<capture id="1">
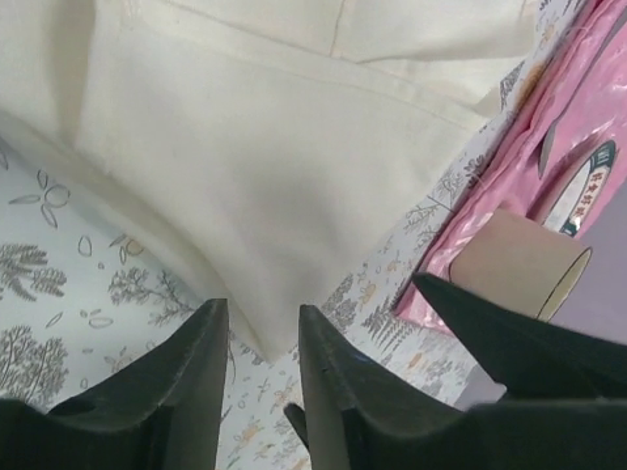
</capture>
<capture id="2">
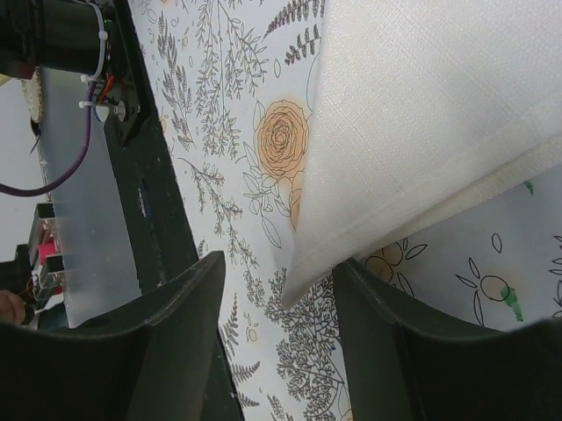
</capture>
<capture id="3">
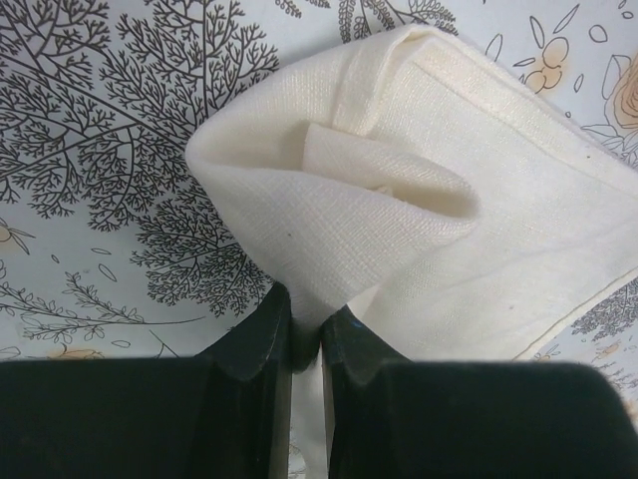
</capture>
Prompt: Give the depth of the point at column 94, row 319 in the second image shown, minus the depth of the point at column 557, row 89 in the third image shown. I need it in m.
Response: -0.055 m

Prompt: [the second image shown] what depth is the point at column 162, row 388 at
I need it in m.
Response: 0.074 m

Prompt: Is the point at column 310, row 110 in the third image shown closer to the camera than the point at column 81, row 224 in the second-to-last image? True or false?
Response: true

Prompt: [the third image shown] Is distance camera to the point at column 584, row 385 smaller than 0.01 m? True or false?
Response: false

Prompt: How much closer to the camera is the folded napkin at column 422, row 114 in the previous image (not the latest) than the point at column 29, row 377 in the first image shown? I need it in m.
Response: 0.073 m

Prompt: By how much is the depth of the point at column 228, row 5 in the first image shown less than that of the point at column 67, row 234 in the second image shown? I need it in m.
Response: 0.416 m

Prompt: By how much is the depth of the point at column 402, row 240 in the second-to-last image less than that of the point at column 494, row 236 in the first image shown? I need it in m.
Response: 0.319 m

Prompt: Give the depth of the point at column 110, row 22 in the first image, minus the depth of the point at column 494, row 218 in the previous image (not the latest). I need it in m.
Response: 0.040 m

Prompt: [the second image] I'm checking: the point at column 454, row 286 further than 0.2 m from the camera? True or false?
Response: false

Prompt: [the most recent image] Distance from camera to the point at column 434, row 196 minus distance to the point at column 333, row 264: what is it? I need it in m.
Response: 0.029 m

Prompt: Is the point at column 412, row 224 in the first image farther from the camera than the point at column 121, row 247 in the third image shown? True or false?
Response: true

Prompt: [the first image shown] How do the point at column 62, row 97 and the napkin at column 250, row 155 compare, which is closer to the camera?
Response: the point at column 62, row 97

